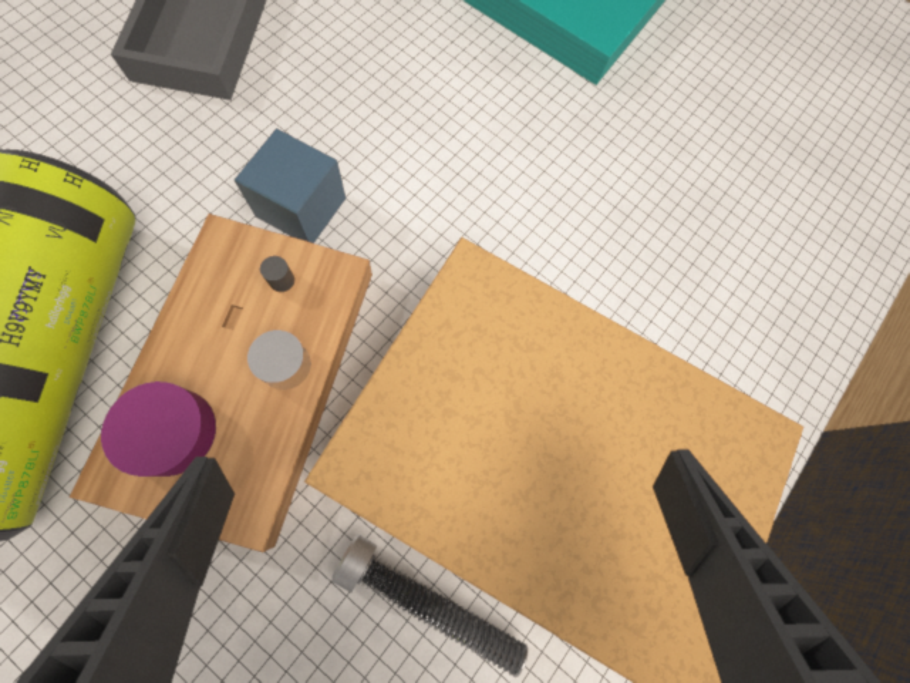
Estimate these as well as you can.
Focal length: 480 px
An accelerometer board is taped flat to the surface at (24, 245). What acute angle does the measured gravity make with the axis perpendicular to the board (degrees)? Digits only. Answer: 32
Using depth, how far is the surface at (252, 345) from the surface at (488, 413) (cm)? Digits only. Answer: 9.2
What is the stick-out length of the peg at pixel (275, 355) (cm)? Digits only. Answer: 1.5
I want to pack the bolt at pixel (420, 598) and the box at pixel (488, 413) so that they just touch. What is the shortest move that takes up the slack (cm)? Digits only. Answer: 1.0
